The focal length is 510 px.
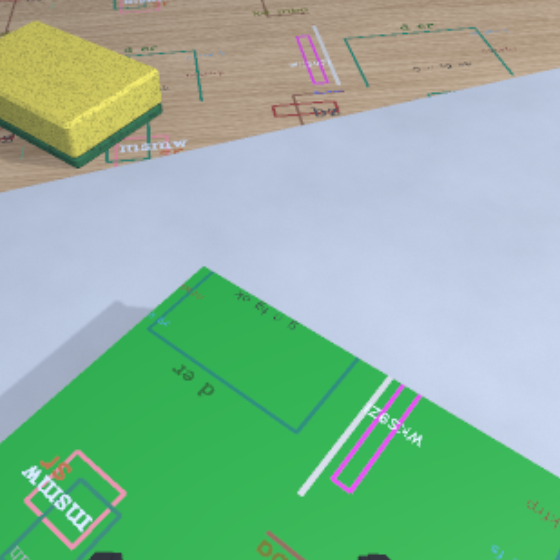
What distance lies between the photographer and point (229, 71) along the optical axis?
37.0 centimetres

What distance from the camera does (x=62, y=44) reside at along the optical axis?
330mm

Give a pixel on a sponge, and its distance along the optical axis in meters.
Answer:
(58, 91), 0.293 meters

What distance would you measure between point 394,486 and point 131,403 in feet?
0.28

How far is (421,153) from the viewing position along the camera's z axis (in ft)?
1.03

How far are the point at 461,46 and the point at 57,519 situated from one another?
0.40 metres

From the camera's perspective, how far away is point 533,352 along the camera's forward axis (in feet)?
0.74

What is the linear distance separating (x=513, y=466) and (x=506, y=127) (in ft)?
0.76

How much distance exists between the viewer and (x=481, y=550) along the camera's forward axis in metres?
0.14

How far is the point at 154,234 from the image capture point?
256 millimetres

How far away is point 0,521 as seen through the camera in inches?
5.16

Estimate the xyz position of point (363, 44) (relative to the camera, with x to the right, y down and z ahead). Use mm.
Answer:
(53, -160, 401)

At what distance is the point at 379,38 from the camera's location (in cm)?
40.7

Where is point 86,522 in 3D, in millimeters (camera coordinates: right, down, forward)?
(-56, 70, 134)
